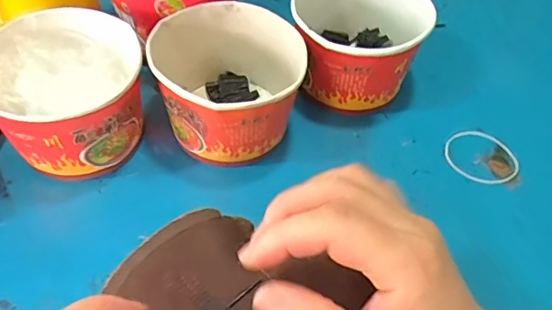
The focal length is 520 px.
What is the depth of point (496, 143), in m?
0.45
